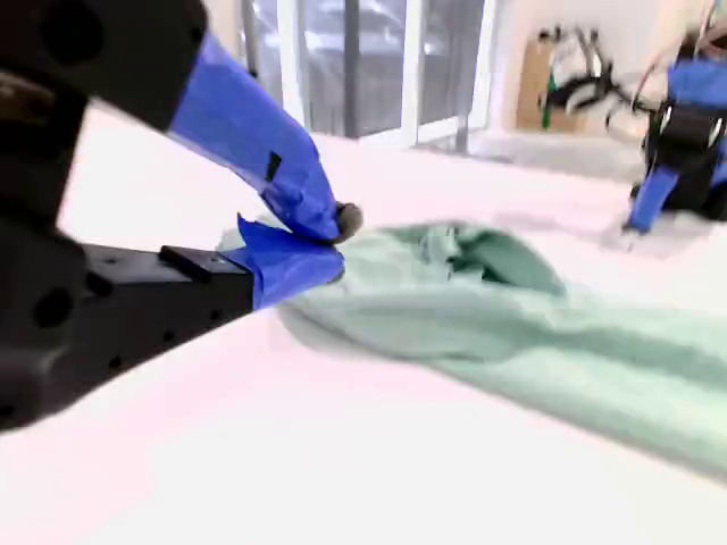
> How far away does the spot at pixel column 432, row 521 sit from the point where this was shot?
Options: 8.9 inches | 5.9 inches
5.9 inches
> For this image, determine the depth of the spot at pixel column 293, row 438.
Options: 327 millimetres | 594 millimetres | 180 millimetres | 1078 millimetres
180 millimetres
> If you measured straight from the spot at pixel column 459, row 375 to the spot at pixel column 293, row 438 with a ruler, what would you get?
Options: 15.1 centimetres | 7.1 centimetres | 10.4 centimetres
7.1 centimetres
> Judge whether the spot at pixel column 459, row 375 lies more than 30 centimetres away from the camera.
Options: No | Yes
No
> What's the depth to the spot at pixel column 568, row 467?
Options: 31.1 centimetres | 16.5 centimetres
16.5 centimetres
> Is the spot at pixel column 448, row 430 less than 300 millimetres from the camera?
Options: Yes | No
Yes
